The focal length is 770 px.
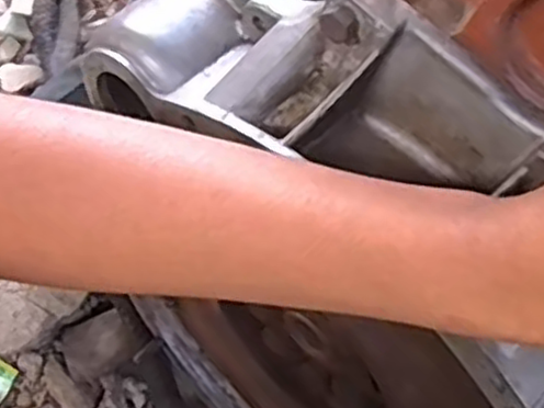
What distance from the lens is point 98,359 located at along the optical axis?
2.143 feet

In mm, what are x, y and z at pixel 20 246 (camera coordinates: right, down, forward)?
(-89, 15, 265)

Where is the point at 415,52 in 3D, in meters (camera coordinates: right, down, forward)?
(0.057, -0.062, 0.317)

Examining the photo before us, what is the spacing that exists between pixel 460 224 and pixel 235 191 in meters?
0.072

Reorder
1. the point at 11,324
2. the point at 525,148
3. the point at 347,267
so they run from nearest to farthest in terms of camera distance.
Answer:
the point at 347,267 → the point at 525,148 → the point at 11,324

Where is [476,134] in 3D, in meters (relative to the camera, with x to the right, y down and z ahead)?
(0.081, -0.029, 0.322)

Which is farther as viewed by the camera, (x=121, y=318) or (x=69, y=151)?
(x=121, y=318)

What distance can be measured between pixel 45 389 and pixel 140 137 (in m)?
0.464

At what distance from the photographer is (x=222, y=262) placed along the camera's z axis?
26.0 cm

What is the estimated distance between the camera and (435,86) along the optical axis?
32.1cm

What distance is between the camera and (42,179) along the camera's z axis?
0.255 meters

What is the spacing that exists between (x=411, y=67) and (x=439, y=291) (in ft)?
0.359

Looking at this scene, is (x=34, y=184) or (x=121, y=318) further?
(x=121, y=318)

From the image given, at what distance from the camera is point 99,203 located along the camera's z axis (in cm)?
25.7

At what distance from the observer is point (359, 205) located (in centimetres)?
25.8

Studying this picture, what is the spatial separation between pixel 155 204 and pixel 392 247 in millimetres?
77

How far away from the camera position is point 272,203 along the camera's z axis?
0.255 m

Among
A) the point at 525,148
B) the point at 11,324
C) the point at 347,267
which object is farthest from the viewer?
the point at 11,324

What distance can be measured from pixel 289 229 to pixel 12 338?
1.488 feet

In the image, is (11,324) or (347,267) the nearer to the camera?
(347,267)

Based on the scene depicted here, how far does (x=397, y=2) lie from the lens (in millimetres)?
315

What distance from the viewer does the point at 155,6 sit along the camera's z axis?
1.268 ft
